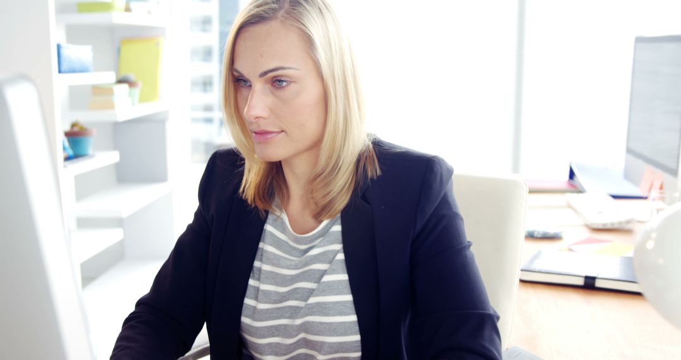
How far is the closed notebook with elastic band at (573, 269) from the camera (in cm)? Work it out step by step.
Endpoints: (521, 267), (636, 279)
Real size ≈ 27.1 cm
Apparent size = √((636 - 521)² + (279 - 267)²) = 116 px
Focal length ≈ 660 px
Distance from the camera = focal length · real size / apparent size = 660 · 27.1 / 116 = 154.2 cm
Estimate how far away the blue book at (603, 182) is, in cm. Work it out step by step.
Endpoints: (568, 180), (645, 194)
Real size ≈ 30.3 cm
Apparent size = √((645 - 568)² + (194 - 180)²) = 78 px
Distance from the camera = focal length · real size / apparent size = 660 · 30.3 / 78 = 256.4 cm
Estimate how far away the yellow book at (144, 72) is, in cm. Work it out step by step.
Endpoints: (144, 37), (140, 102)
Real size ≈ 26.0 cm
Apparent size = √((144 - 140)² + (102 - 37)²) = 65 px
Distance from the camera = focal length · real size / apparent size = 660 · 26.0 / 65 = 264.0 cm
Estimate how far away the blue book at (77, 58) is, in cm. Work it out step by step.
Endpoints: (57, 58), (93, 58)
Real size ≈ 10.6 cm
Apparent size = 93 - 57 = 36 px
Distance from the camera = focal length · real size / apparent size = 660 · 10.6 / 36 = 194.3 cm
